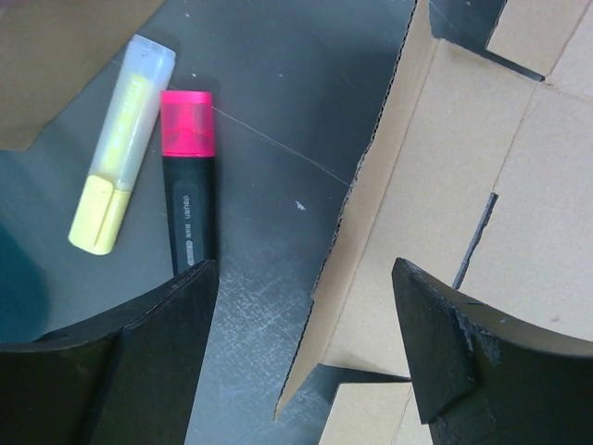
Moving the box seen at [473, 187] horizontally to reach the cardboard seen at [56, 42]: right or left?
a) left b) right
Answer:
a
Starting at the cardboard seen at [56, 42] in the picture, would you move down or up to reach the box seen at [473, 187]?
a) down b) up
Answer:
a
